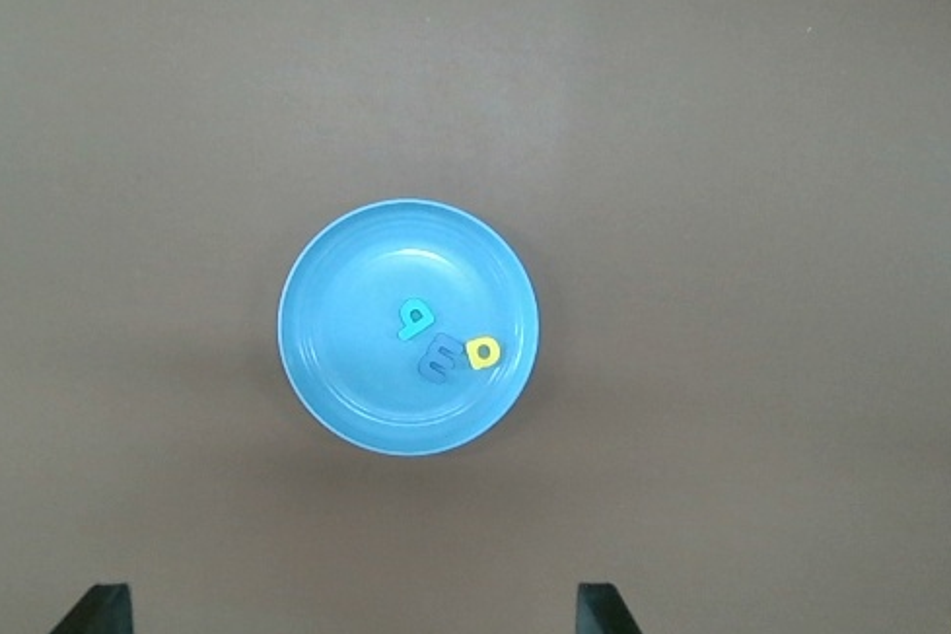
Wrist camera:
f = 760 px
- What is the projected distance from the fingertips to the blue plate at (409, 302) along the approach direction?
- 427 millimetres
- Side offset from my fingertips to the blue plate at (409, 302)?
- right by 13 millimetres
